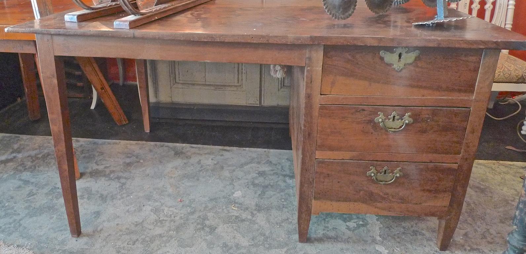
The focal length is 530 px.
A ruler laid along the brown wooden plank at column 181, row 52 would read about 0.8m.
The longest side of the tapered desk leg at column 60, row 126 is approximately 0.7m.
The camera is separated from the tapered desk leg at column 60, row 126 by 1.8m.
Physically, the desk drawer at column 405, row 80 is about 0.5m in length.
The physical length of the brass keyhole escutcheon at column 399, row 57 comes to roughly 0.1m.
